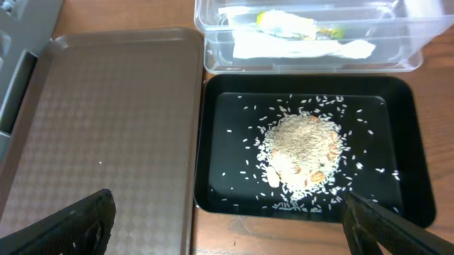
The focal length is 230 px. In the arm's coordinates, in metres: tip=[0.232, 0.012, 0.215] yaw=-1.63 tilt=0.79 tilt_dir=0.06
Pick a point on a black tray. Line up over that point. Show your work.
Black tray: at (379, 95)
Where the gripper would land: (245, 211)
Error right in the picture ≈ 0.196 m
Error up in the picture ≈ 0.158 m
Picture right, in the arm's axes = (cos(yaw), sin(yaw)) = (cos(-1.63), sin(-1.63)) = (-0.059, -0.998)
Picture up, in the arm's axes = (-sin(yaw), cos(yaw)) = (0.998, -0.059)
Move = error right × picture right + error up × picture up = 0.196 × (-0.059, -0.998) + 0.158 × (0.998, -0.059) = (0.146, -0.205) m
Goal = tip + move = (0.232, 0.012) + (0.146, -0.205) = (0.378, -0.193) m
Distance to move = √(0.146² + (-0.205)²) = 0.252 m
Lined up already (within 0.02 m)? 0.252 ≥ 0.02, so no
